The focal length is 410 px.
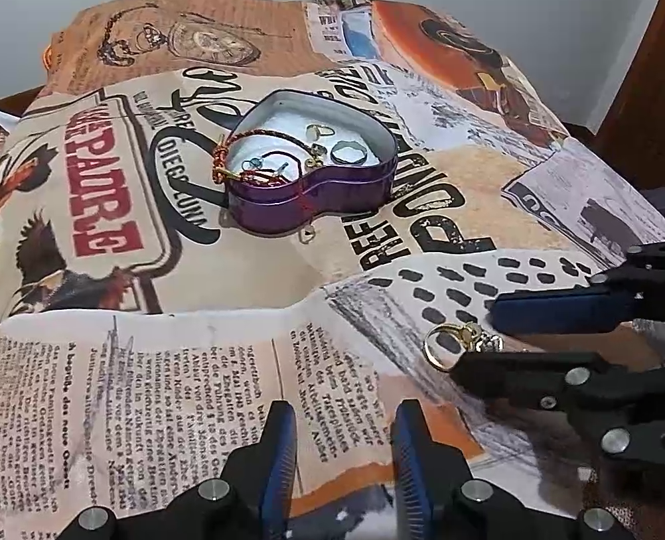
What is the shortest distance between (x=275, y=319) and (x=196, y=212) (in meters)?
0.091

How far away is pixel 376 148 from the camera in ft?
0.799

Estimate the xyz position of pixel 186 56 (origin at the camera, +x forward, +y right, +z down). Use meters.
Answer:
(0.449, -0.186, -0.278)

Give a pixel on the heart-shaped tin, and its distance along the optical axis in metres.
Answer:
(314,172), 0.211 metres

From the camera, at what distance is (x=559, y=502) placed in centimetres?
9.4

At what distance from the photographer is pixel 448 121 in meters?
0.317

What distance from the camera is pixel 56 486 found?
0.352 feet

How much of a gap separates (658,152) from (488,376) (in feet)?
6.898

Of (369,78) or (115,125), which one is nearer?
(115,125)

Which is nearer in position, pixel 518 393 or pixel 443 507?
pixel 443 507

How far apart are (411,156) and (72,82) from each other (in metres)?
0.393

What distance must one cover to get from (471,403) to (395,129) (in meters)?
0.243

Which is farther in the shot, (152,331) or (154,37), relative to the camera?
(154,37)

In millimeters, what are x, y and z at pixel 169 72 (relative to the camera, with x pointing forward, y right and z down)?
(383, -177, -218)

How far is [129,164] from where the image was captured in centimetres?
24.0

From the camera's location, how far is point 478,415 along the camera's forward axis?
0.416 ft

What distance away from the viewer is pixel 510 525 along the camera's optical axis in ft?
0.196

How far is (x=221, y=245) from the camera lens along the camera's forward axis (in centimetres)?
21.6
